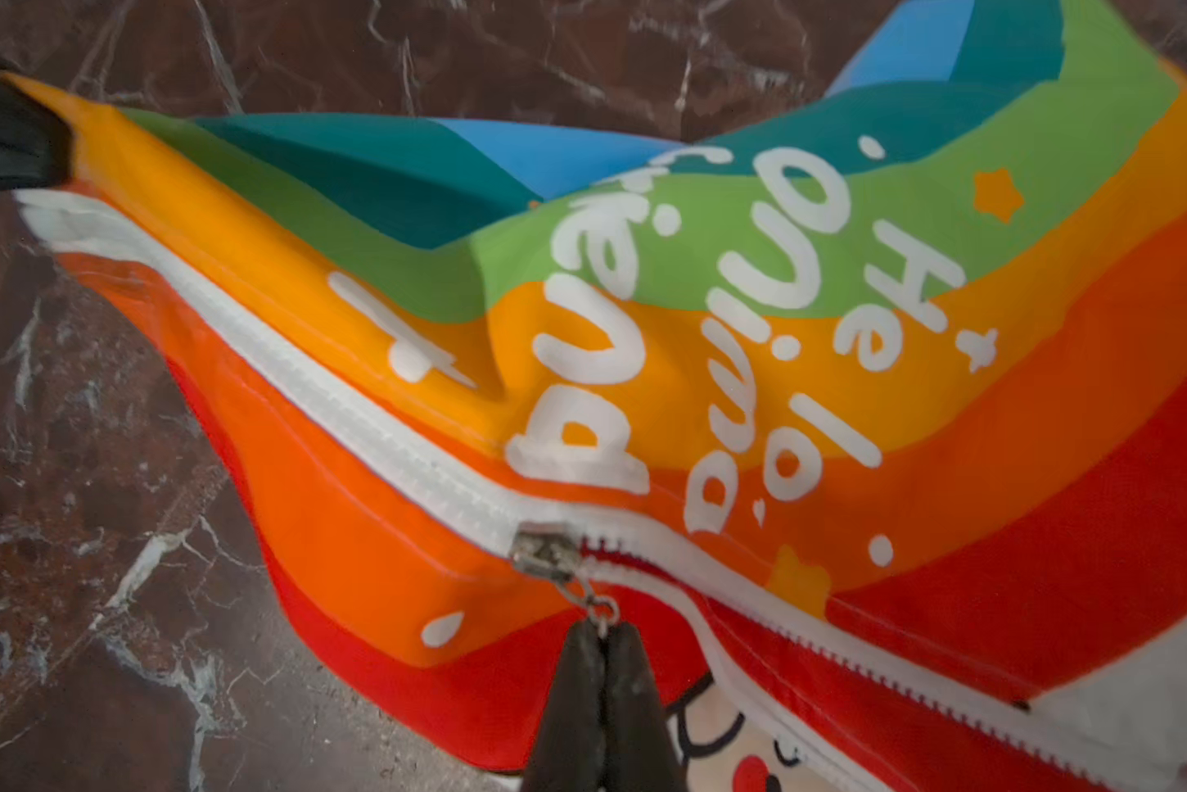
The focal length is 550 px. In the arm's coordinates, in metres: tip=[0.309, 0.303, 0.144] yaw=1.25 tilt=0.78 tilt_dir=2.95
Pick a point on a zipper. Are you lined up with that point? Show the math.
Zipper: pixel (339, 398)
Spot straight below the gripper: (635, 570)
Offset right in the picture ~ -0.046 m
Offset up in the picture ~ 0.041 m
Picture right, in the arm's axes = (cos(yaw), sin(yaw)) = (cos(1.25), sin(1.25)) = (0.315, 0.949)
Picture up, in the arm's axes = (-sin(yaw), cos(yaw)) = (-0.949, 0.315)
Move = offset right * picture right + offset up * picture up = -0.046 * (0.315, 0.949) + 0.041 * (-0.949, 0.315) = (-0.053, -0.031) m
Target = tip + move = (0.309, 0.303) + (-0.053, -0.031) = (0.256, 0.272) m
Length of the move = sqrt((-0.053)**2 + (-0.031)**2) = 0.061 m
Lined up (within 0.02 m)? 0.061 >= 0.02, so no
